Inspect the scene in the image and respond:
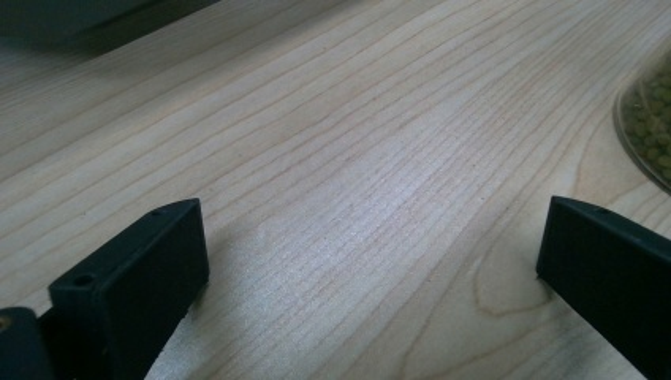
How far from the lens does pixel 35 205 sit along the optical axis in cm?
11.7

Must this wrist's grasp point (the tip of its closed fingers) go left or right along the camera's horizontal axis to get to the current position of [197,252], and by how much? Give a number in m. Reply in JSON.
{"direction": "left", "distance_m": 0.043}

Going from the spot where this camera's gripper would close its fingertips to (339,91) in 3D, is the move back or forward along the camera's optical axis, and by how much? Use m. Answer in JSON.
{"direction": "forward", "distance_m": 0.028}

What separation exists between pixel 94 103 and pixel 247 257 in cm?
9.2

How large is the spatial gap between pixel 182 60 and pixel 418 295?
134 millimetres

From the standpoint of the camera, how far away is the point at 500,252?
0.11 meters

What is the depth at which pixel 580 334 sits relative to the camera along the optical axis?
9.1 cm

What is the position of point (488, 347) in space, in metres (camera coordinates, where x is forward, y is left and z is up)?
(0.098, -0.044, -0.045)

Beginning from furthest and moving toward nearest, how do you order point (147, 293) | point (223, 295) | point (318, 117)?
point (318, 117) → point (223, 295) → point (147, 293)

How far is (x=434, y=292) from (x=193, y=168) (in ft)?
0.30

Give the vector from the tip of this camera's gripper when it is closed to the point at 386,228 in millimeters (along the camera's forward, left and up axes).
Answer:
(2, -8, -5)

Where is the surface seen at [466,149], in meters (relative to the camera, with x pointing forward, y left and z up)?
(0.129, -0.049, 0.015)

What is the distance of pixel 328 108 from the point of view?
138mm

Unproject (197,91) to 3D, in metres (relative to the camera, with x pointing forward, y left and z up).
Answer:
(0.140, 0.057, 0.041)

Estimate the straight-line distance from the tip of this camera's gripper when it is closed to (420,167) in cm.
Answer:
2.9

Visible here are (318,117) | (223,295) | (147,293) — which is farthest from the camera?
(318,117)

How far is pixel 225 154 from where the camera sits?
12.7 cm

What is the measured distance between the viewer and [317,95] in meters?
0.14

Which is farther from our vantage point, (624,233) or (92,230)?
(92,230)

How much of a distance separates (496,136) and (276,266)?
95mm

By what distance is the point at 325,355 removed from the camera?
0.320ft

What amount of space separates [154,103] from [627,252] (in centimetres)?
15.4

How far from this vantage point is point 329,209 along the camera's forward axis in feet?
0.39

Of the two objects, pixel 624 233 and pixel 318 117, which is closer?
pixel 624 233

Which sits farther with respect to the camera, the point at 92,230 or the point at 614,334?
the point at 92,230

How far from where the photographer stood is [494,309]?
0.336 feet

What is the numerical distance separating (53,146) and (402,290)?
0.14 metres
